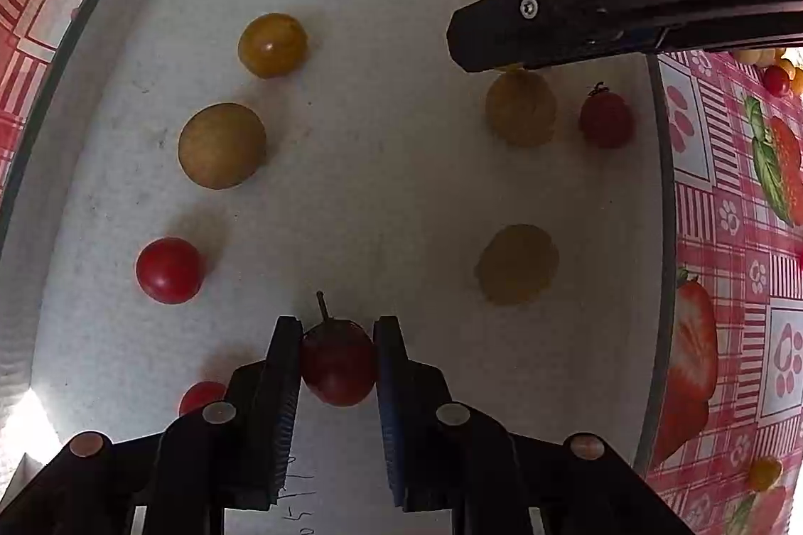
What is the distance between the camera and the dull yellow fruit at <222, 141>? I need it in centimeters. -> About 12.0 centimeters.
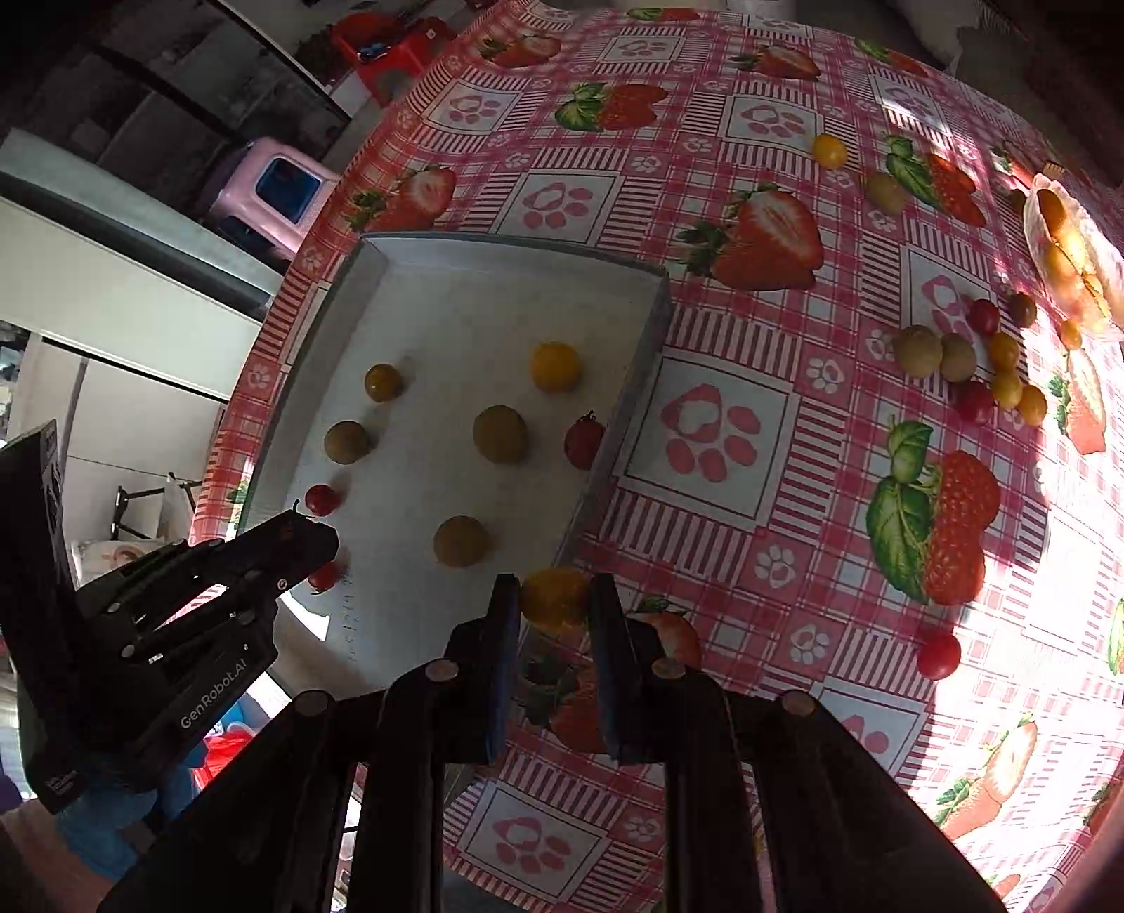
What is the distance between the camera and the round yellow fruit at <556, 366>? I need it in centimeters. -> About 19.3 centimeters.
